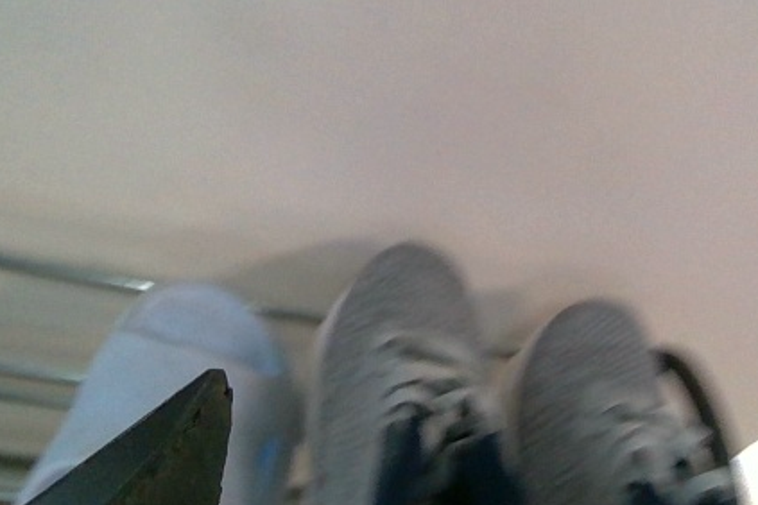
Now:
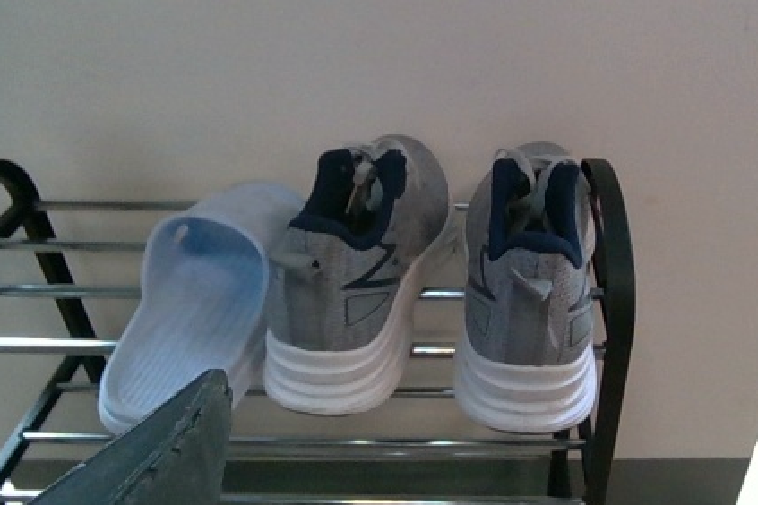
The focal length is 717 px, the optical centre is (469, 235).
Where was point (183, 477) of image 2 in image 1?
on the gripper
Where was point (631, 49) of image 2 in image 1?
[612, 245]
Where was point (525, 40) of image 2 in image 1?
[477, 195]
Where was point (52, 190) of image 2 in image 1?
out of view
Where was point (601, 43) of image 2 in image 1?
[576, 228]
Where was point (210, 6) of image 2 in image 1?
out of view
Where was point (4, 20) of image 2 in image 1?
out of view
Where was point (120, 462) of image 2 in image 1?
on the gripper
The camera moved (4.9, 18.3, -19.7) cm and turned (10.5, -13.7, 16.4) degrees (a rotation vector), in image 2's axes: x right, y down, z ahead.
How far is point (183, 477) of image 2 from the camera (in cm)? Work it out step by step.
Match in image 1: it moves with the camera, so can't triangulate
Depth by eye ≈ 8.4 cm
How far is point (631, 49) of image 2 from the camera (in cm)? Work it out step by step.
Match in image 1: (612, 245)
Lens distortion: small
Corrected for the turn = (612, 245) rotated by (-10.5, 13.7, -16.4) degrees = (821, 312)
Shift in y = 312 − 49 = 263 px
Pixels from centre = 312 − 235 = 77 px
Depth = (focal length × move down − pixels from centre × move ahead) ÷ shift = (717 × 18.3 − 77 × (-19.7)) ÷ 263 = (13121.1 − (-1516.9)) ÷ 263 = 14638 ÷ 263 = 55.7 cm
